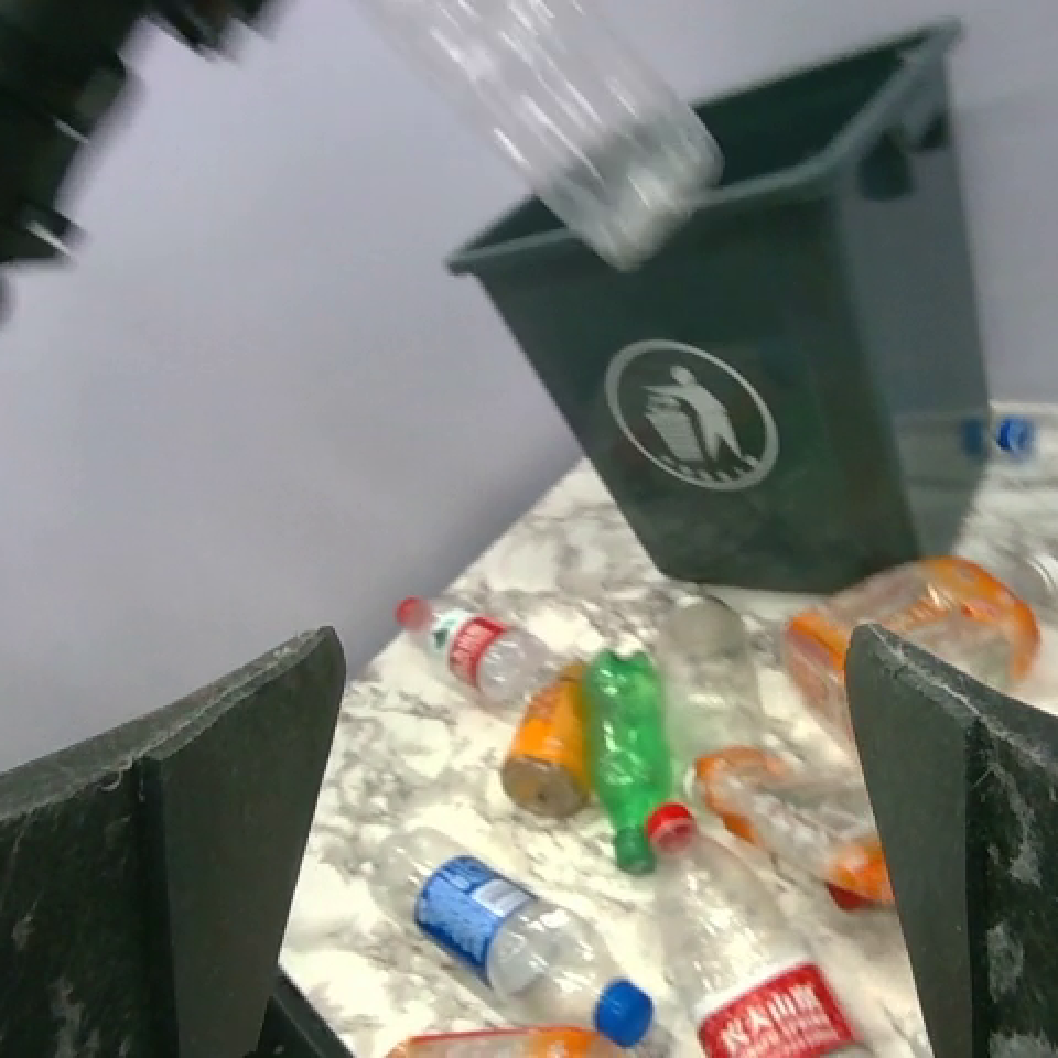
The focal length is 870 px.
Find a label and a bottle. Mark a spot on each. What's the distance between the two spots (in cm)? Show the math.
Label: at (468, 902), depth: about 53.0 cm
Bottle: at (545, 968), depth: about 49.4 cm
Difference in the image plane: about 5.6 cm
Depth difference = 53.0 - 49.4 = 3.6 cm
Distance = sqrt(difference in the image plane^2 + depth difference^2) = sqrt(5.6^2 + 3.6^2) = 6.7 cm
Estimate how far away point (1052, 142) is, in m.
0.64
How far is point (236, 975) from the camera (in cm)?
11.0
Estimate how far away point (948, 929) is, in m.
0.10
